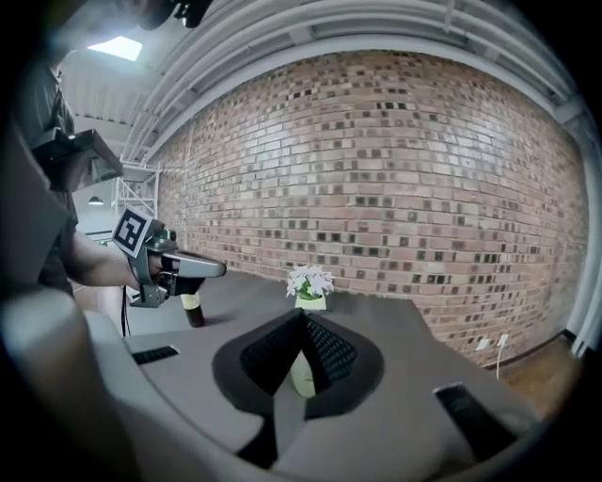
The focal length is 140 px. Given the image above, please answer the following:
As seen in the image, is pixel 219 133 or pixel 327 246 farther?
pixel 219 133

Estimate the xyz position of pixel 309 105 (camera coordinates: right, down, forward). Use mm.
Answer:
(52, -782, 667)

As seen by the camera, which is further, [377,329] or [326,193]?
[326,193]

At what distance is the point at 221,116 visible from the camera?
919 millimetres

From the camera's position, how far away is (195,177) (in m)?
1.086

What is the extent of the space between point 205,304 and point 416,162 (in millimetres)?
1197

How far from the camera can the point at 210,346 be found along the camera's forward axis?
0.331 metres

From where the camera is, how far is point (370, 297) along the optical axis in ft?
2.130

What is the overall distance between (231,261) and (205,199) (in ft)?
1.904

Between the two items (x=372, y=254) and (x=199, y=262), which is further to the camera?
(x=372, y=254)

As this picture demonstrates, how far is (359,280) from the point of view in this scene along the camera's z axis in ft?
2.245

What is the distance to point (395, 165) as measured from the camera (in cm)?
56.3

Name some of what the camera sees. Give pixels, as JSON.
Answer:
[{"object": "cup", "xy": [303, 376]}]

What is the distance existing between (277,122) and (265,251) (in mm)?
826

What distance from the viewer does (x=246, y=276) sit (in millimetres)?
908

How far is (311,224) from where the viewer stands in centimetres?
74.4

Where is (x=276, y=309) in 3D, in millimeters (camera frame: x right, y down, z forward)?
(-109, 313, 572)

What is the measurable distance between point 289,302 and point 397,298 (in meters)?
0.551
